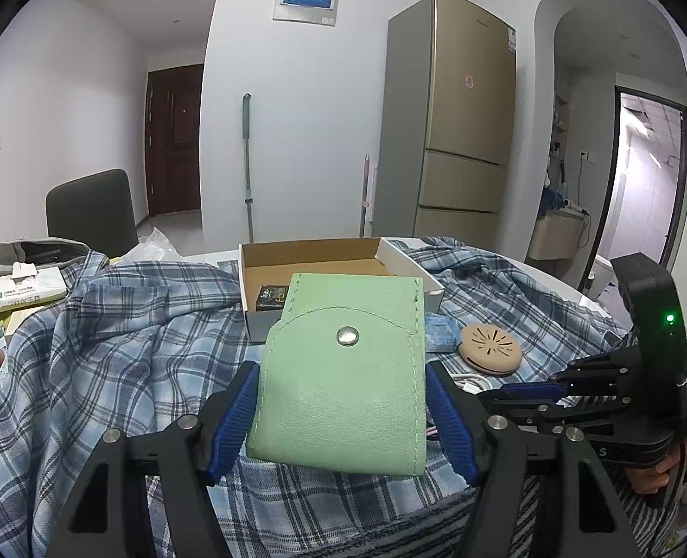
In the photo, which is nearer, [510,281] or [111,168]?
[510,281]

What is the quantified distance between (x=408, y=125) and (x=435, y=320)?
115.5 cm

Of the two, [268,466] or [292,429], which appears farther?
[268,466]

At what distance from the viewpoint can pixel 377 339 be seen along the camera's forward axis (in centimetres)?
12.1

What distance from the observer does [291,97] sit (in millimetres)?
1212

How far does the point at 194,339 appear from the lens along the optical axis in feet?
0.894

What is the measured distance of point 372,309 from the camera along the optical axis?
0.133m

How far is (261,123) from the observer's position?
4.029ft

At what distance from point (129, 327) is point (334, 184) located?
4.539 ft

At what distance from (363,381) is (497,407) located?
5.29 inches

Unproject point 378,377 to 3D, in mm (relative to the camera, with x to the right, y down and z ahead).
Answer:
(14, 39, 109)

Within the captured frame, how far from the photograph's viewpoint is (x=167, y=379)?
0.696 ft

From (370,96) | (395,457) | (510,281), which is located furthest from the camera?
(370,96)

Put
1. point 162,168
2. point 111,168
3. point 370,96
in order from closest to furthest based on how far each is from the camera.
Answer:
point 370,96 < point 111,168 < point 162,168

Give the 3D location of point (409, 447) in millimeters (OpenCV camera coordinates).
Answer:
(24, 61, 89)

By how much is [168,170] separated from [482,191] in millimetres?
3849

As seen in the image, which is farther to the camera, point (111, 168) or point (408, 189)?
point (111, 168)

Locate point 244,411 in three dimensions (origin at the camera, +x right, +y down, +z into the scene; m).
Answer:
(-0.035, 0.047, 0.089)

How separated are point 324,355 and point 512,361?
9.60 inches

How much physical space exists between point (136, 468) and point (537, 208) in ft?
6.632

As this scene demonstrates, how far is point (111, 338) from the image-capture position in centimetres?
22.9

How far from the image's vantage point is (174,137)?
3.043 m

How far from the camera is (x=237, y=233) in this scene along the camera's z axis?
56.54 inches
